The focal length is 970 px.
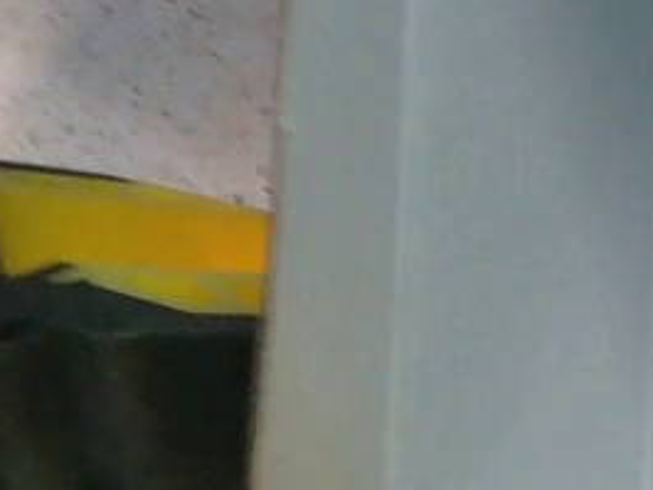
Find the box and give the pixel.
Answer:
(503,262)

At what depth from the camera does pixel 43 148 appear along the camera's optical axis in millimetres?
327

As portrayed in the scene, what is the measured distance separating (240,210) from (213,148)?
0.391ft

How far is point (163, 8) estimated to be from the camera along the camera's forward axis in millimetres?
313

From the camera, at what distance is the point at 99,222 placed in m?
0.172

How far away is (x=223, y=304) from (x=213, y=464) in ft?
0.066

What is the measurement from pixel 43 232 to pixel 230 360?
0.070 meters

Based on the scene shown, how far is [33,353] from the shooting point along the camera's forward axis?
4.06 inches

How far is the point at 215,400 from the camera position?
109 mm

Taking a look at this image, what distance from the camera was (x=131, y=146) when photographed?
1.033ft

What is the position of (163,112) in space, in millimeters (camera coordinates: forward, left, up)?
(311, 52, 43)

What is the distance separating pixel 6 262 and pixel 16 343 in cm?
6.1

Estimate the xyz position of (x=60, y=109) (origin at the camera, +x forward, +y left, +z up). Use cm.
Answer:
(32.5, 8.9, 4.5)

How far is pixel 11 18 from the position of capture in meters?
0.334

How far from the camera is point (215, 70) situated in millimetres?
305
